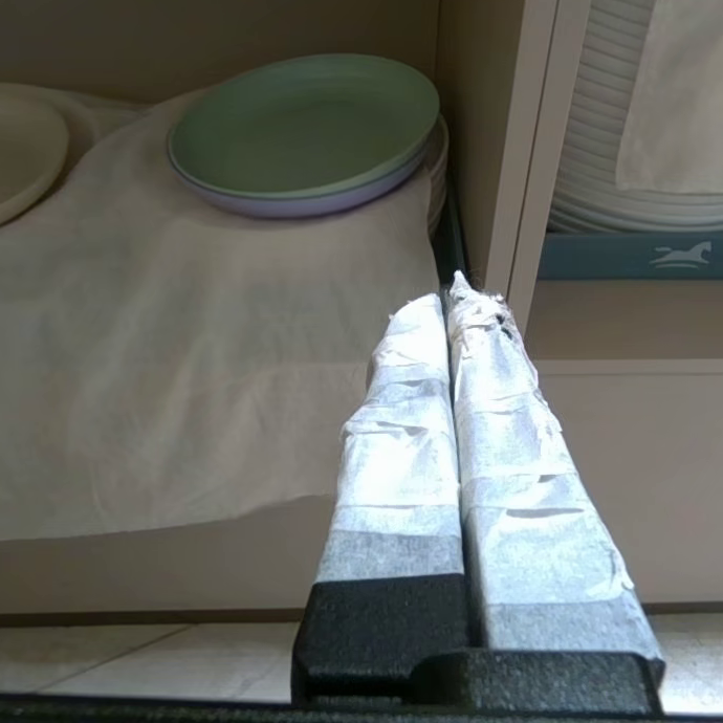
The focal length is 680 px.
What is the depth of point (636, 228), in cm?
48.4
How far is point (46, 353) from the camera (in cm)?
44.3
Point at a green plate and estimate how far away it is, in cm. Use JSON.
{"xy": [315, 124], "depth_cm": 48.7}
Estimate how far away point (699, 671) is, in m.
0.679
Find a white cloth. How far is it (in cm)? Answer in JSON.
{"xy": [73, 375], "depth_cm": 44.9}
